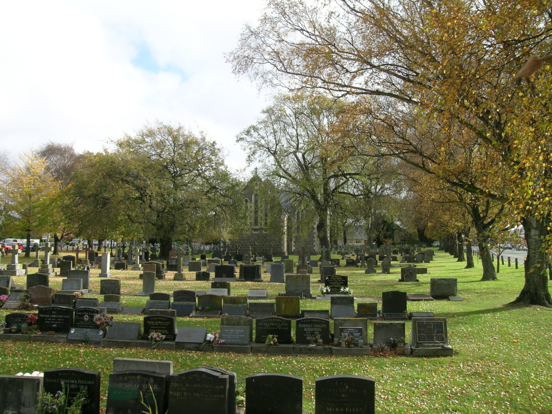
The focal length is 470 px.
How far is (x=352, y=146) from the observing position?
60.0 feet

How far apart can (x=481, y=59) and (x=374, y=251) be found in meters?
39.9

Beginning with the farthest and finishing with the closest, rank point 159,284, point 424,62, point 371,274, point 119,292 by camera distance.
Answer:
point 371,274 > point 159,284 > point 119,292 > point 424,62

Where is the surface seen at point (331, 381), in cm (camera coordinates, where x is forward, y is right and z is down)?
(587, 68, 216)

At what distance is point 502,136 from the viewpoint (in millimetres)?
11844

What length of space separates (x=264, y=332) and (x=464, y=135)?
8924 mm

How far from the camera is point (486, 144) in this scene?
40.1ft

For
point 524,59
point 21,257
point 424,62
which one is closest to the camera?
point 524,59

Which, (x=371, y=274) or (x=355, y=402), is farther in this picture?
(x=371, y=274)

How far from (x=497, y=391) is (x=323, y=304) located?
29.6 feet

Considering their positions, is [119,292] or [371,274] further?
[371,274]

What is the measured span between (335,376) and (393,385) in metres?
2.21

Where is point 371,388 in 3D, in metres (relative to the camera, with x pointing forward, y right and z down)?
(5.77, 1.17, 2.20)

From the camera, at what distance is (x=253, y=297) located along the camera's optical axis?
675 inches

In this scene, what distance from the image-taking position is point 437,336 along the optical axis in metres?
9.77

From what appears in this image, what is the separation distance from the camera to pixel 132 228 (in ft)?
111

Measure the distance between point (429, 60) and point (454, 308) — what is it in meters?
7.87

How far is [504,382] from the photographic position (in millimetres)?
7773

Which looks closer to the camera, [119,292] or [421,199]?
[119,292]

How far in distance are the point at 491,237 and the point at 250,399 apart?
5.00 metres

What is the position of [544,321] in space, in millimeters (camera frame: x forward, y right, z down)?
(12656, 7166, 3059)

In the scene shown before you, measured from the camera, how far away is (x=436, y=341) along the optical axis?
9.74 m

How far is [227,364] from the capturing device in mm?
9000
